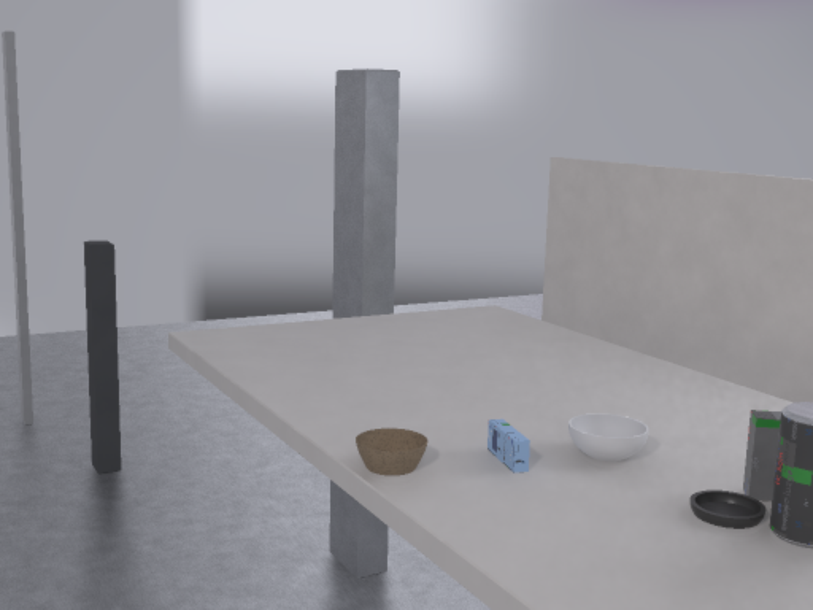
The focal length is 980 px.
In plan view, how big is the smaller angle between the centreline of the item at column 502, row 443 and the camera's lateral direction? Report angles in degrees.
73
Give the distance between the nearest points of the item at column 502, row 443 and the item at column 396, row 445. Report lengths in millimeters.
85
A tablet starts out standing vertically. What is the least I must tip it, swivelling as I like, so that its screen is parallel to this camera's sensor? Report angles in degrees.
11
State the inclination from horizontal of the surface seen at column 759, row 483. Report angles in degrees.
90
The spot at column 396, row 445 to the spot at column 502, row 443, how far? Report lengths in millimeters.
119
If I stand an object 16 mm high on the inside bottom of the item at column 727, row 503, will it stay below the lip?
No.
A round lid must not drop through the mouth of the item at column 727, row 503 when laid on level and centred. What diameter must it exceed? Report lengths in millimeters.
62
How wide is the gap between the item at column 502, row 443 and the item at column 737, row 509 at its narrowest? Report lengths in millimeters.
175
